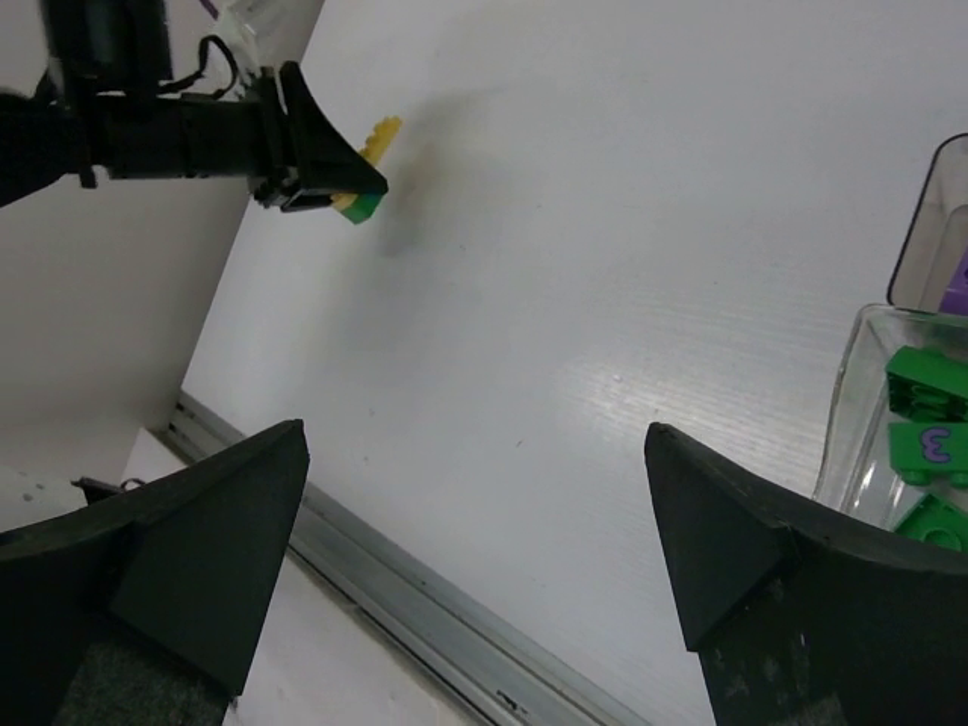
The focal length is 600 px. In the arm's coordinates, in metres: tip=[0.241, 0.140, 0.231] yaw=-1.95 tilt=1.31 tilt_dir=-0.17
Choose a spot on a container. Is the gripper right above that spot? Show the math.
Container: at (858, 484)
Spot straight below the gripper: (748, 513)
Offset right in the picture ≈ 0.053 m
Offset up in the picture ≈ 0.009 m
Picture right, in the arm's axes = (cos(yaw), sin(yaw)) = (cos(-1.95), sin(-1.95)) = (-0.370, -0.929)
Picture up, in the arm's axes = (-sin(yaw), cos(yaw)) = (0.929, -0.370)
Move = offset right × picture right + offset up × picture up = 0.053 × (-0.370, -0.929) + 0.009 × (0.929, -0.370) = (-0.011, -0.053) m
New position = tip + move = (0.241, 0.140) + (-0.011, -0.053) = (0.230, 0.087) m
Length of the move = √((-0.011)² + (-0.053)²) = 0.054 m
Lined up (within 0.02 m)? 0.054 ≥ 0.02, so no
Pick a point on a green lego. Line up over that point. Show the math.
Green lego: at (935, 522)
Spot straight below the gripper: (748, 513)
Offset right in the picture ≈ 0.079 m
Offset up in the picture ≈ -0.010 m
Picture right, in the arm's axes = (cos(yaw), sin(yaw)) = (cos(-1.95), sin(-1.95)) = (-0.370, -0.929)
Picture up, in the arm's axes = (-sin(yaw), cos(yaw)) = (0.929, -0.370)
Move = offset right × picture right + offset up × picture up = 0.079 × (-0.370, -0.929) + (-0.010) × (0.929, -0.370) = (-0.039, -0.070) m
New position = tip + move = (0.241, 0.140) + (-0.039, -0.070) = (0.202, 0.070) m
Length of the move = √((-0.039)² + (-0.070)²) = 0.080 m
Already lined up (within 0.02 m)? 0.080 ≥ 0.02, so no
